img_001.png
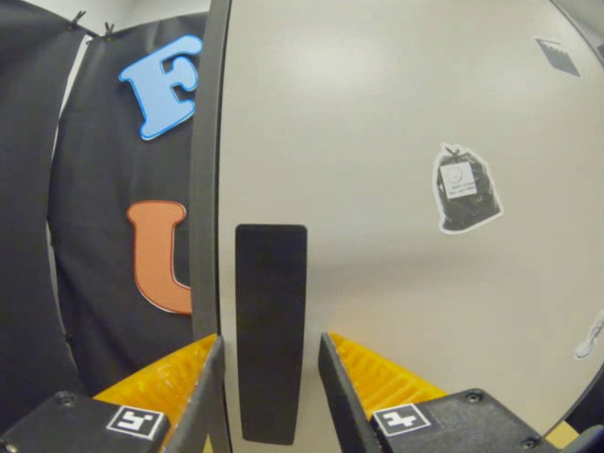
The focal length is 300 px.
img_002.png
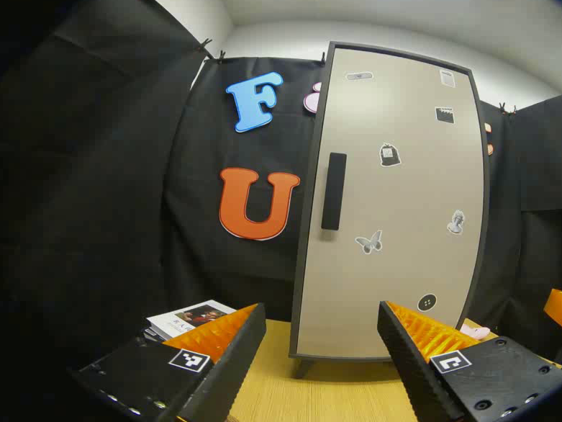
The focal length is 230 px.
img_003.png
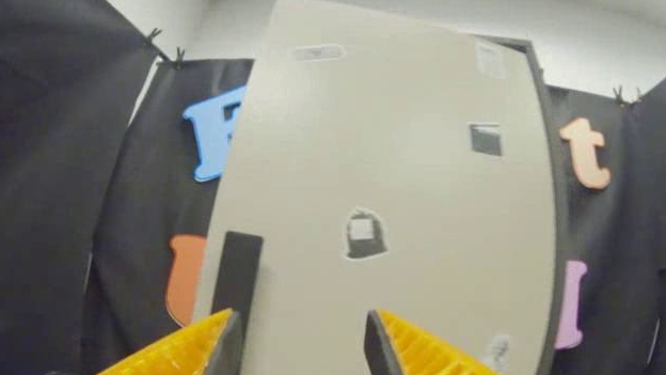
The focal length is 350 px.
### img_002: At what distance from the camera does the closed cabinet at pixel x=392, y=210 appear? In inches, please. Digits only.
15.0

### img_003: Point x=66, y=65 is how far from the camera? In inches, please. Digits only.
30.2

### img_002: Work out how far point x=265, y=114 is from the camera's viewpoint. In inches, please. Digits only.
37.9

